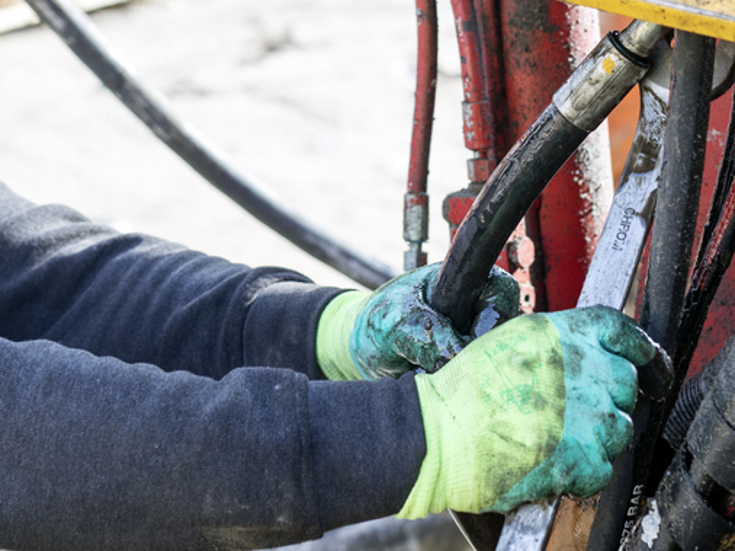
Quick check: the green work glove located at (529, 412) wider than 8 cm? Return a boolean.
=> true
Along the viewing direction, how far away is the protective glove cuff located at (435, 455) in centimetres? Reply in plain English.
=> Estimated at 91.0 cm.
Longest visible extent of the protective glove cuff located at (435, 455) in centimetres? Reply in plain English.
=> I'd say 9.2 cm.
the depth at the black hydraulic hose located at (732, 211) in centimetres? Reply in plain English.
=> Around 95.5 cm.
